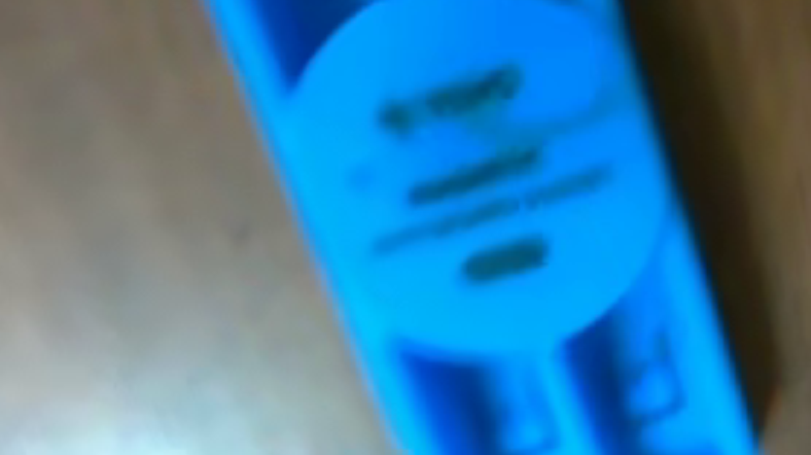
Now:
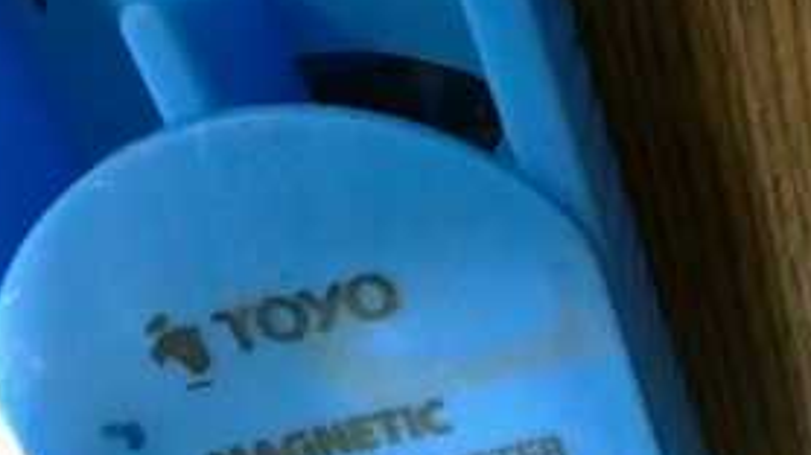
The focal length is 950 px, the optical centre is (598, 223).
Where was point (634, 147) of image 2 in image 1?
[637, 39]
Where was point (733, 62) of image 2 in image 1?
out of view
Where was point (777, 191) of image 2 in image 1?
[724, 66]
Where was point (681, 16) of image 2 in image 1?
out of view
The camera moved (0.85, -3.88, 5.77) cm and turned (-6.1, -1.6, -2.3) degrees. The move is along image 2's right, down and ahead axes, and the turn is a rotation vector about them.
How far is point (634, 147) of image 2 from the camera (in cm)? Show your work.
In image 1: (637, 39)
Lens distortion: small
With the camera's turn undone = (637, 39) rotated by (6.1, 1.6, 2.3) degrees = (675, -67)
Disparity in y = -67 - 147 = -214 px
Pixels from centre = -67 - 223 = -290 px
Depth = (focal length × move down - pixels from centre × move ahead) / disparity = (950 × (-3.88) - (-290) × 5.77) / (-214) = (-3686 - (-1673.3)) / (-214) = -2012.7 / (-214) = 9.4 cm
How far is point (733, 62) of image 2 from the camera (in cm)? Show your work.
In image 1: out of view, so can't triangulate
Estimated depth ≈ 9.2 cm
